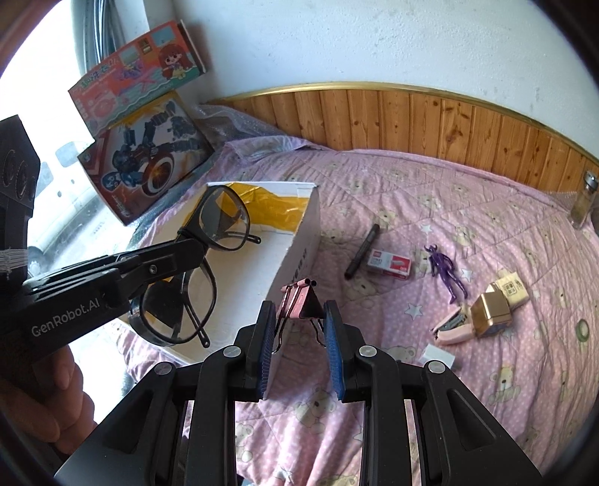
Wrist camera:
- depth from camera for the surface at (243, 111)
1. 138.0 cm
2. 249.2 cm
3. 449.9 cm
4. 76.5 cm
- 4
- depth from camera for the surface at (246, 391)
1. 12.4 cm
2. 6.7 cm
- 2
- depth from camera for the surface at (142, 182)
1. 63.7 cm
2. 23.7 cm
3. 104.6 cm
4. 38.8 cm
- 1
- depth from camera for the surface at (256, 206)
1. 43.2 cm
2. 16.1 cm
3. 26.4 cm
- 1
